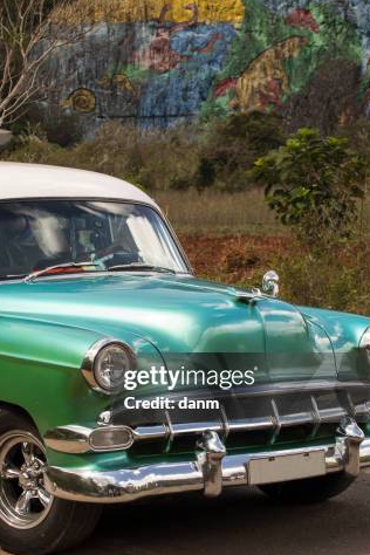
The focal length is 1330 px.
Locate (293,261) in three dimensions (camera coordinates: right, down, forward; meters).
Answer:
(1.17, -0.17, 14.42)

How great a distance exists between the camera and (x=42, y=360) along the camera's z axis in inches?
224

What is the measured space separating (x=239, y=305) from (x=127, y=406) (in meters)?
0.84

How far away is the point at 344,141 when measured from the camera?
17.1 metres

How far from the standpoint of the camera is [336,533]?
20.8 feet

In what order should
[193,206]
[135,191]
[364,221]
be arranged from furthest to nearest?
[193,206] > [364,221] > [135,191]

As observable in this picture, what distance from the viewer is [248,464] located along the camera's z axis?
565cm

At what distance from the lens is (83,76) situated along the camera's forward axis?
2898 inches

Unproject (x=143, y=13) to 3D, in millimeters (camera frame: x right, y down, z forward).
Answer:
(-2283, -14504, 73061)

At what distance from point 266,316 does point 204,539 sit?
107 centimetres

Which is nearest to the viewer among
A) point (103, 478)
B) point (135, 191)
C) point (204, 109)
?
point (103, 478)

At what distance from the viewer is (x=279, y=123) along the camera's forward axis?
58.6 m

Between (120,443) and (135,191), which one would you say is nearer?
(120,443)

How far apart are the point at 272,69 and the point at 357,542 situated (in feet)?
227

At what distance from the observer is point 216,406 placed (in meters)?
5.73

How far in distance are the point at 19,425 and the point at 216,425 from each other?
0.88m

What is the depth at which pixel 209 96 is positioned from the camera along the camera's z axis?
73.7 metres

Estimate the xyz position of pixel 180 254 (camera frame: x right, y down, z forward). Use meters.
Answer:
(-0.02, -0.13, 7.54)

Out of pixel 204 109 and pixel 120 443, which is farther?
pixel 204 109

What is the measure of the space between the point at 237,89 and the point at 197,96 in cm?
224

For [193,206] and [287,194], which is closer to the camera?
[287,194]

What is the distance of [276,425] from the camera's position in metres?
5.83

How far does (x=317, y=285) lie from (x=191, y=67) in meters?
60.6
